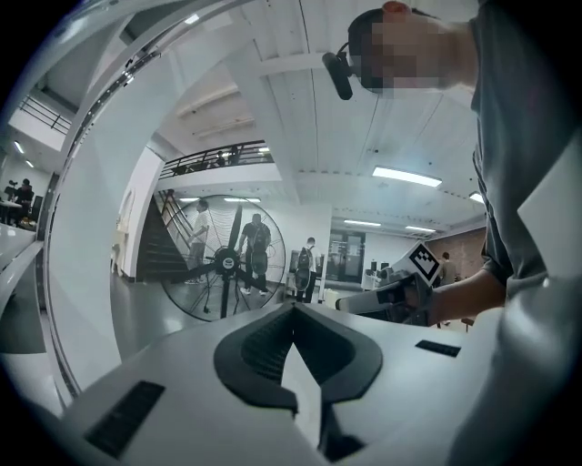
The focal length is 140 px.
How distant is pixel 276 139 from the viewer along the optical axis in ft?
5.559

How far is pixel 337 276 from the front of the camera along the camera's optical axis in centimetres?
451.2

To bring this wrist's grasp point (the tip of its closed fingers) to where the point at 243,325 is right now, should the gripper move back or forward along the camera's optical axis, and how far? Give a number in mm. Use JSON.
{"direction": "back", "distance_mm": 40}

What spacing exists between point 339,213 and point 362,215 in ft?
2.330

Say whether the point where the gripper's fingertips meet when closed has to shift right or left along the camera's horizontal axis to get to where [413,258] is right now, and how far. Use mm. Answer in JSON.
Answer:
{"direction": "right", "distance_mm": 200}

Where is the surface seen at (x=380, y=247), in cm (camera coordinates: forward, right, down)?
(429.7, 312.8, 47.2)

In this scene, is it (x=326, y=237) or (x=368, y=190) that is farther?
(x=326, y=237)

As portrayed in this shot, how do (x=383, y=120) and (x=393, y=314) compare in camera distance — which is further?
(x=383, y=120)

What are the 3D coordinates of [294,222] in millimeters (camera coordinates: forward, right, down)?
(3667, 77, -300)

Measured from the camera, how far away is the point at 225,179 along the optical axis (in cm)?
303.8

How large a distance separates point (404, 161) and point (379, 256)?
3443 millimetres

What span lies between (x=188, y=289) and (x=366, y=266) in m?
4.941

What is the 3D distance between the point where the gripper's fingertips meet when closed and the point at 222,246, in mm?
741

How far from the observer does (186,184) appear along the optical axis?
330.7cm

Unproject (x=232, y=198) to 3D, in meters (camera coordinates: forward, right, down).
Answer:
(0.769, -0.352, -0.208)

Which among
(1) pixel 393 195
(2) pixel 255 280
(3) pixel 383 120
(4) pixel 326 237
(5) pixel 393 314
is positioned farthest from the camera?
(4) pixel 326 237

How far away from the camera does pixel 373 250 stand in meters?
4.334

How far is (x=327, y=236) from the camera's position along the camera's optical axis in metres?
3.571

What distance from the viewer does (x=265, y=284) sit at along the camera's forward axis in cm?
86.4

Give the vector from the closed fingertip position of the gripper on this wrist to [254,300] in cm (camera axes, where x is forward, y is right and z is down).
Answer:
(73.3, -25.5, 39.5)

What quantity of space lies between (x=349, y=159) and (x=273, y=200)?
2.307 meters

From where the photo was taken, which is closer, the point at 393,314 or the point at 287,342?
the point at 287,342

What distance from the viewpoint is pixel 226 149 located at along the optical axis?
11.139 ft

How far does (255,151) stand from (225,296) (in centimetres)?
349.9

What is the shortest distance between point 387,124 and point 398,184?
145.0 centimetres

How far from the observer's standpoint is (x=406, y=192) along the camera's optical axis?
8.015ft

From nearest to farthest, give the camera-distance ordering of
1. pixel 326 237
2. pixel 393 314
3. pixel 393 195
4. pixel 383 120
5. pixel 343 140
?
pixel 393 314, pixel 383 120, pixel 343 140, pixel 393 195, pixel 326 237
